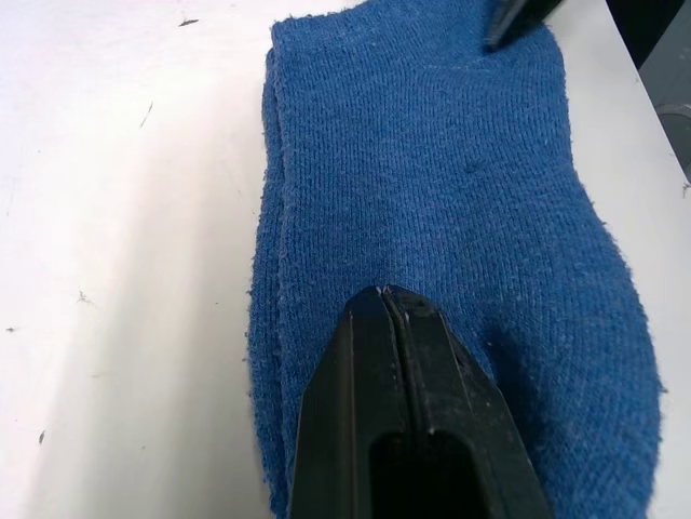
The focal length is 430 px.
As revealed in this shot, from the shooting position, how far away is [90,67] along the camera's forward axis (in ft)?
0.520

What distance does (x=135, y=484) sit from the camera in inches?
3.60

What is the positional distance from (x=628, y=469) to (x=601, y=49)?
0.482 feet

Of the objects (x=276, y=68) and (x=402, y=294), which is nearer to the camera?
(x=402, y=294)

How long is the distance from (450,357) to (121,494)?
0.078 m

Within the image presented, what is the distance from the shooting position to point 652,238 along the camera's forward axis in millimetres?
112

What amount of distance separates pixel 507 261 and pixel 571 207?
0.079ft

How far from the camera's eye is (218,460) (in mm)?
91

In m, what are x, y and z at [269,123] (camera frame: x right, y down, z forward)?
(-0.023, -0.040, 0.127)

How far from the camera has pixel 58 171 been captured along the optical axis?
5.30 inches

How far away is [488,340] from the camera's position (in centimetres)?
8.7

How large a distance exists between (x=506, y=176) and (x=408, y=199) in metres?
0.026

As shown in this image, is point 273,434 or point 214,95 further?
point 214,95

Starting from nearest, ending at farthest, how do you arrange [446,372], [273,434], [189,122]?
[446,372] → [273,434] → [189,122]

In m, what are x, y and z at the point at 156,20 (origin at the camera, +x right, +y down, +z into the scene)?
(-0.077, -0.097, 0.171)

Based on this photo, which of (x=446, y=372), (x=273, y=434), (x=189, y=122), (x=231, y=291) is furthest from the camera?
(x=189, y=122)

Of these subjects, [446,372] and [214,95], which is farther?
[214,95]

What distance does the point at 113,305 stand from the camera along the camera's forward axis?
4.39 inches

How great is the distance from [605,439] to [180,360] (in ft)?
0.293

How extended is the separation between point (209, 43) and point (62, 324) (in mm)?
114

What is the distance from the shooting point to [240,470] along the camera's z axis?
0.293 feet

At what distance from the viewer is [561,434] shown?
0.070 meters

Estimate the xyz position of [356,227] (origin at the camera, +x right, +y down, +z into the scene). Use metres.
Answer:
(0.003, -0.007, 0.102)
